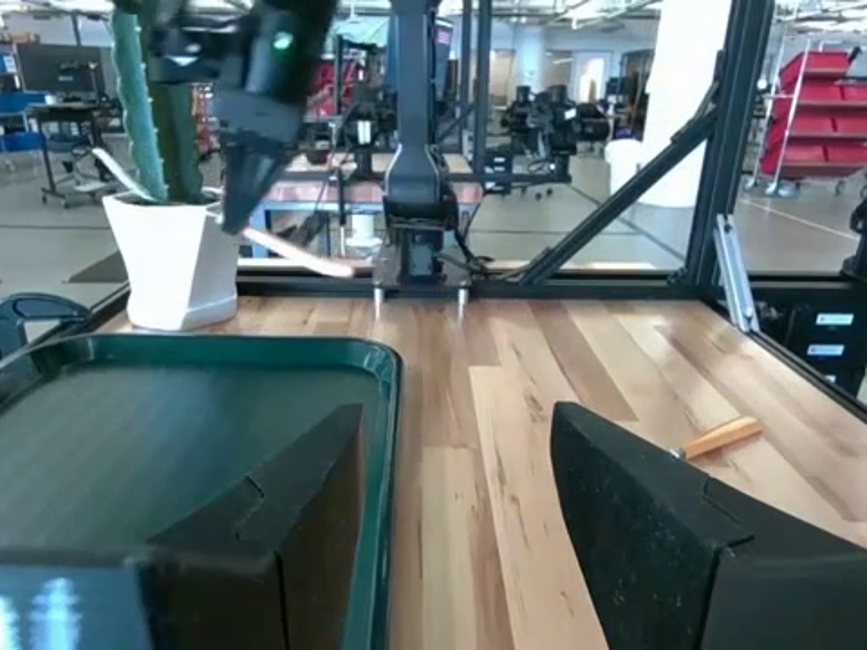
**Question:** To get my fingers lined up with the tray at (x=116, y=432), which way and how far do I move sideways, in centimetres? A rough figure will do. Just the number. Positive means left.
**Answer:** 24

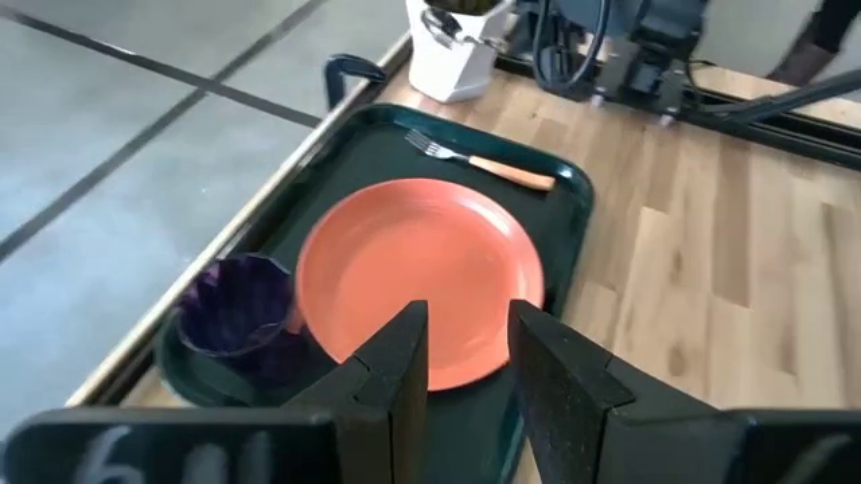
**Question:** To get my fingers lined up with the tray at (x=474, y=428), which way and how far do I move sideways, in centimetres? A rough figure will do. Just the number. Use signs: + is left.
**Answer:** -3

